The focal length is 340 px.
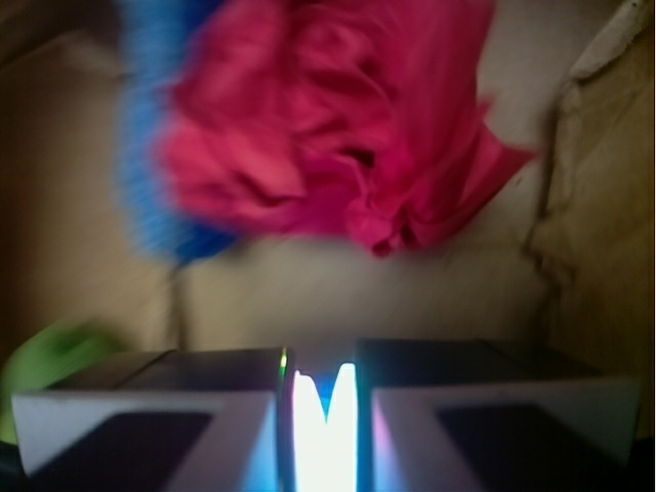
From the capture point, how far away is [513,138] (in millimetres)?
79

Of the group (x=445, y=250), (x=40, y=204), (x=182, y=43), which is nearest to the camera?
(x=182, y=43)

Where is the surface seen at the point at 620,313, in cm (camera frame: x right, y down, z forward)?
(7.9, 1.6, 7.9)

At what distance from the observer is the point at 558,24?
0.228ft

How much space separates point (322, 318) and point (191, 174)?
54mm

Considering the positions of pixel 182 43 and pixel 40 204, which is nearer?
pixel 182 43

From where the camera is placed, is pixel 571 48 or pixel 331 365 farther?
pixel 331 365

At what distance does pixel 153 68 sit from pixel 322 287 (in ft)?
0.222

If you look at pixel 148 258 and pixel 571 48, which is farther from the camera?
pixel 148 258

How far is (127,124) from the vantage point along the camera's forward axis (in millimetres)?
96

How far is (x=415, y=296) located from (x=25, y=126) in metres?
0.139

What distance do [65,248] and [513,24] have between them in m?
0.148

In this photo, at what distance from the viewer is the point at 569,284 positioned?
8.0 centimetres

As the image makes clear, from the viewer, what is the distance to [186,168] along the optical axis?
73mm

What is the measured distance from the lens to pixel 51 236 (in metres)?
0.114

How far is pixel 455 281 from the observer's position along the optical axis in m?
0.090

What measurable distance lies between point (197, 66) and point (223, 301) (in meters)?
0.066

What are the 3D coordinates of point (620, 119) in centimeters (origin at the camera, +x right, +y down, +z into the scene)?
(6.8, -2.9, 6.7)

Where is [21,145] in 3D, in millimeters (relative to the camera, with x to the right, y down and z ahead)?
(-101, -37, 109)

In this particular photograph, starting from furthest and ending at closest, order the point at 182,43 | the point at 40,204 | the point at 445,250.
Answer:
the point at 40,204, the point at 445,250, the point at 182,43

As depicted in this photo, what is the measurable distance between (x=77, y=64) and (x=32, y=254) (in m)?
0.071

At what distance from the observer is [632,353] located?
8.0 centimetres

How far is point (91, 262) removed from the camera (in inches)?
4.41
